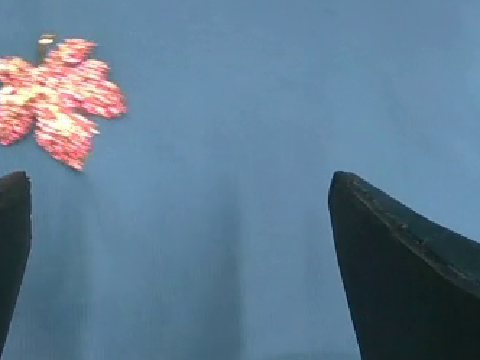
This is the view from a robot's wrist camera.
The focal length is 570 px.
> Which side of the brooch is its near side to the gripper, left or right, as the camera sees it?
right
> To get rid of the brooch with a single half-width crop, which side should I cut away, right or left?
left
